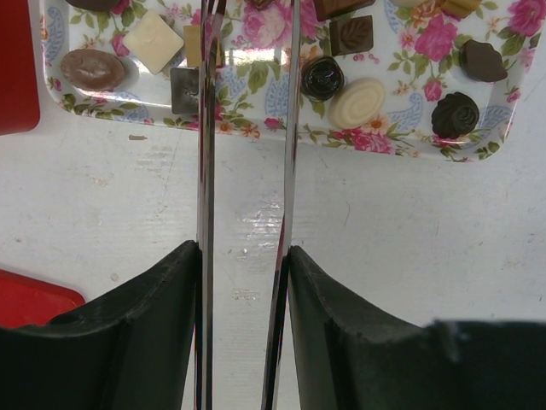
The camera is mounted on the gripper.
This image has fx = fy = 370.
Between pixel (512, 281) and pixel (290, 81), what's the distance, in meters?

They're about 0.229 m apart.

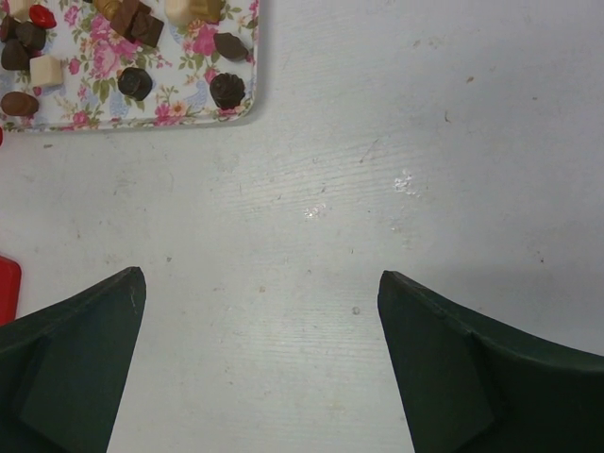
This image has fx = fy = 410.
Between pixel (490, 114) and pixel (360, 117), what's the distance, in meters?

They're about 0.088 m apart.

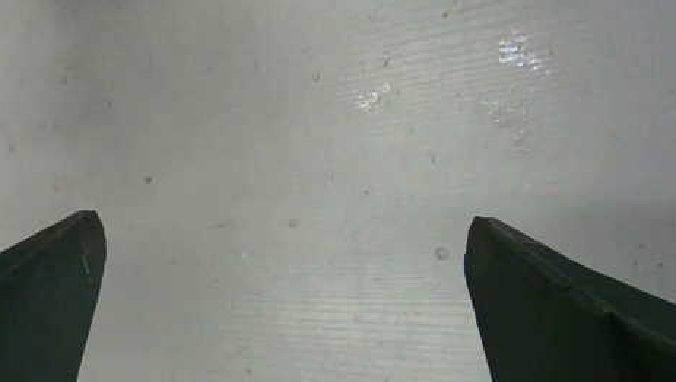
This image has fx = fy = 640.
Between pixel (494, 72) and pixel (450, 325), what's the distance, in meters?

They're about 0.124 m apart.

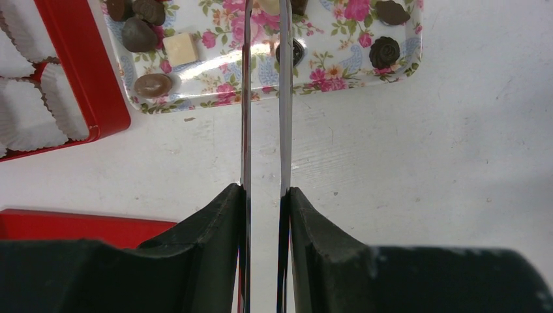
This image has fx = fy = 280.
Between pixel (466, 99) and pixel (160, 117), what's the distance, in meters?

They're about 0.325 m apart.

